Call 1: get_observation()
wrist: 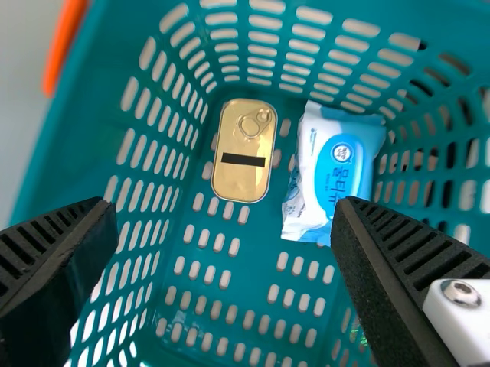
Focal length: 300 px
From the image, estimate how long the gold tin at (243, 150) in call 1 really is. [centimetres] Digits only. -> 10.2
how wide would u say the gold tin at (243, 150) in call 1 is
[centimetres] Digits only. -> 5.6
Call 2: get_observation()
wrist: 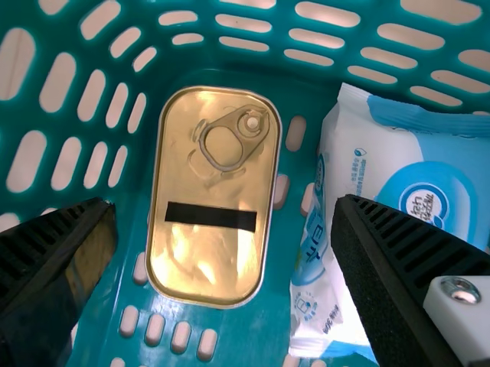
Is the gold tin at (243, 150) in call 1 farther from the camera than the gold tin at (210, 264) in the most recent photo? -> Yes.
